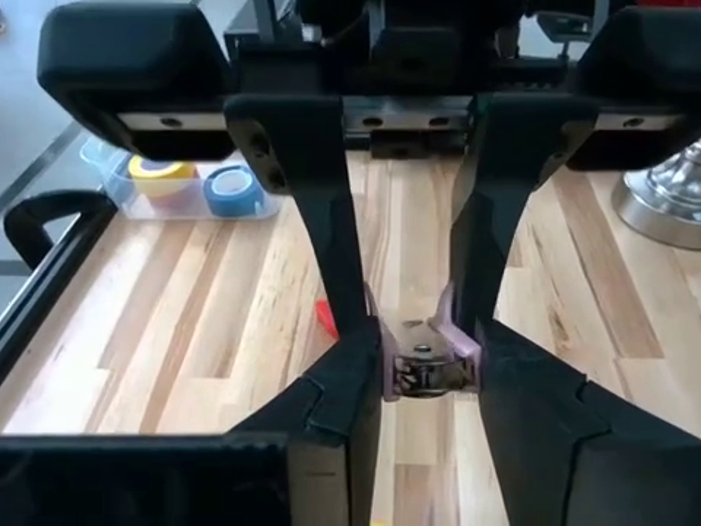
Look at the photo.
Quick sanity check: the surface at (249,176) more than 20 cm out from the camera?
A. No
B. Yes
B.
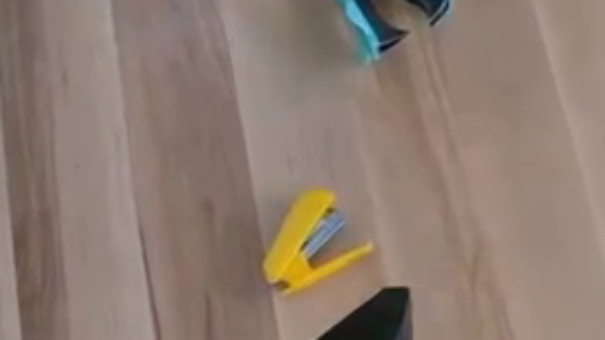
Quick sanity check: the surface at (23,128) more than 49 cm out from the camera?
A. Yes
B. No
B.
